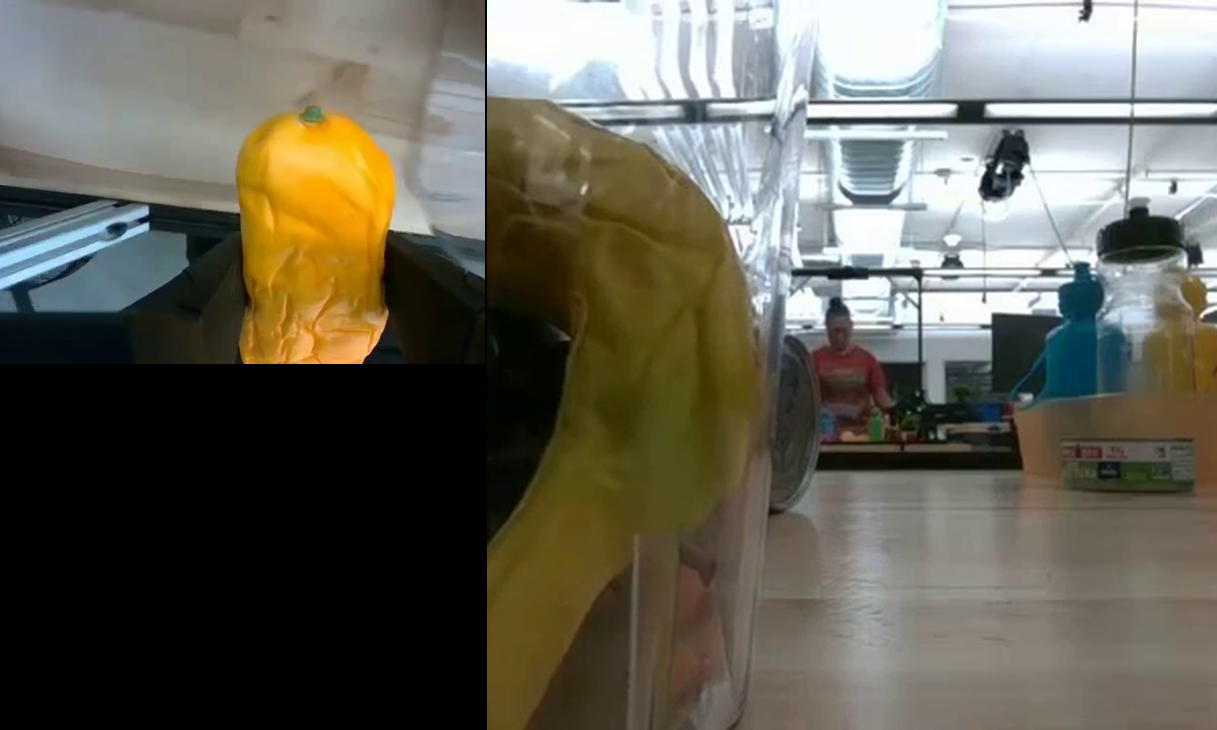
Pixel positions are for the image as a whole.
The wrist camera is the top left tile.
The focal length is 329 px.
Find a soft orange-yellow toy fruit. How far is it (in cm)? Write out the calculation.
Position in the image: (313, 214)
Endpoints: (241, 235), (386, 235)
Size in pixels = 386 − 241 = 145 px
Real size ≈ 3.9 cm
Depth = focal length × real size ÷ size in pixels = 329 × 3.9 ÷ 145 = 8.8 cm
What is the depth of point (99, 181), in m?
0.191
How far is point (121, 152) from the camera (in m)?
0.182
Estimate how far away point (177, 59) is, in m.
0.157
